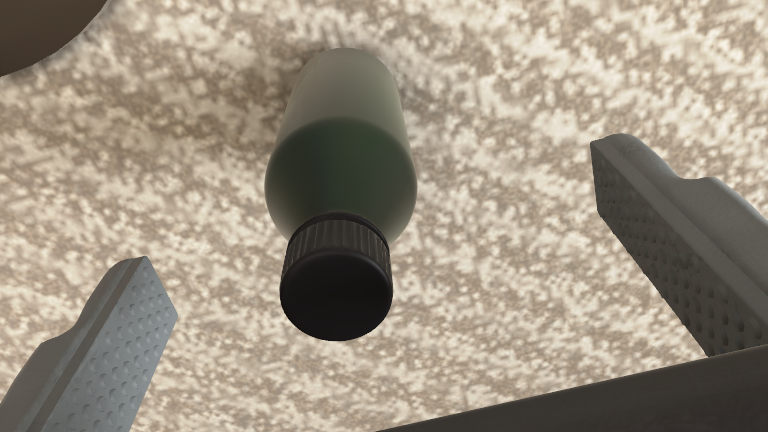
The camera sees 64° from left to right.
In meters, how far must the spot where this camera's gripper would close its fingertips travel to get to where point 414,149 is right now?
0.096

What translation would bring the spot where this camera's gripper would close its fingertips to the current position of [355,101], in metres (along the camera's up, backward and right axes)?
(0.035, -0.010, -0.005)

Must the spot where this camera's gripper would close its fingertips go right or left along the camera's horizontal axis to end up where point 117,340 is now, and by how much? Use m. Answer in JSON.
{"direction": "left", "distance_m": 0.054}

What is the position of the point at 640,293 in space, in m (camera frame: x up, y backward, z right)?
(-0.036, -0.279, 0.118)

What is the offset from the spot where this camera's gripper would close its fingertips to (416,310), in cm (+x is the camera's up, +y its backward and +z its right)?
(-3.9, -12.6, 1.8)

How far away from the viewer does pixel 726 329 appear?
0.094 m

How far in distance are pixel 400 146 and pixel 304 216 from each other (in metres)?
0.033

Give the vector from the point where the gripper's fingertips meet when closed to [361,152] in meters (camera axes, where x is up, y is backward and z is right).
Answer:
(0.019, 0.010, -0.002)

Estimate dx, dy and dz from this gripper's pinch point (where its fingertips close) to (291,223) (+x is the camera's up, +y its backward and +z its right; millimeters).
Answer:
(3, 13, -18)

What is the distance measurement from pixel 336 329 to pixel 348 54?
0.119 meters

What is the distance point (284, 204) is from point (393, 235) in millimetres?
27

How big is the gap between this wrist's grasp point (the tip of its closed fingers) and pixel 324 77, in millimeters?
59

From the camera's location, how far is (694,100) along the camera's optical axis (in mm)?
237

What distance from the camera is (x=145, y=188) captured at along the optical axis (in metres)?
0.245

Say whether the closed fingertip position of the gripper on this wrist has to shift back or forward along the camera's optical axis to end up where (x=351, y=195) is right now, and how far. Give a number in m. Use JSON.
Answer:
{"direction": "back", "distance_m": 0.018}

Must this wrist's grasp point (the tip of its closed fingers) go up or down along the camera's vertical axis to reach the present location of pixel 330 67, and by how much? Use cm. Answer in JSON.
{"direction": "up", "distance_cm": 5.2}

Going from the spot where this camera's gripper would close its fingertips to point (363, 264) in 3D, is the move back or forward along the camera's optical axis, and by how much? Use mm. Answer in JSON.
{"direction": "back", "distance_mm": 40}

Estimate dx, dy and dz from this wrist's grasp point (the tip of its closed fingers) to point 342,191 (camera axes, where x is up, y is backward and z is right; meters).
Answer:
(0.010, 0.018, -0.006)

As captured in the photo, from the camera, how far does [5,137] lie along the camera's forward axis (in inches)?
9.16

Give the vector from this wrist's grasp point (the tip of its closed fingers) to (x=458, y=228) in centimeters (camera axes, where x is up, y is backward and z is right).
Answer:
(-0.1, -10.7, 3.5)
